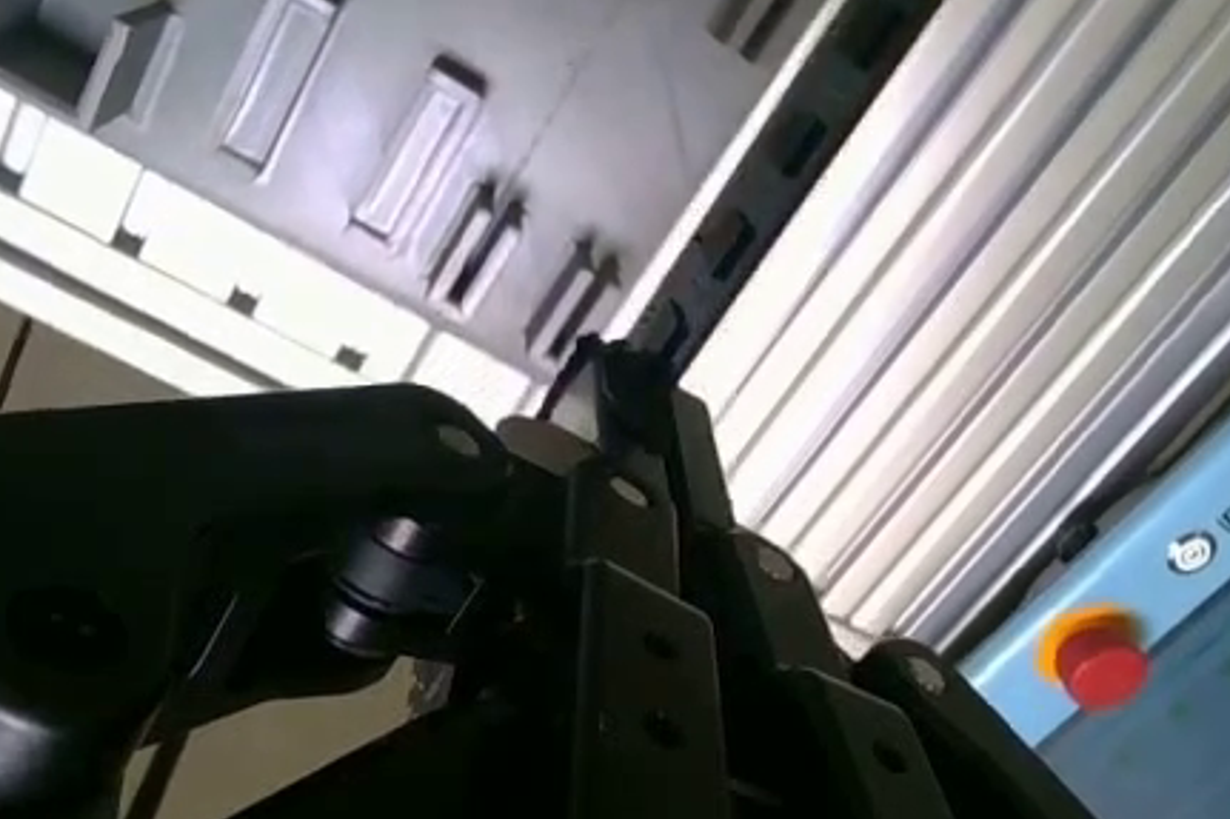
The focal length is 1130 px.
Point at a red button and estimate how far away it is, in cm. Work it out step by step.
Pixel: (1103, 669)
Opposite edges: (1078, 631), (1126, 702)
Size in pixels = √((1126 − 1078)² + (702 − 631)²) = 86 px
Actual size ≈ 2.9 cm
Depth = focal length × actual size ÷ size in pixels = 1130 × 2.9 ÷ 86 = 38.1 cm
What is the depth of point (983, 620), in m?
0.45
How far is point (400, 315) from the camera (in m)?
0.38
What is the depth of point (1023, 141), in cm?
35.9
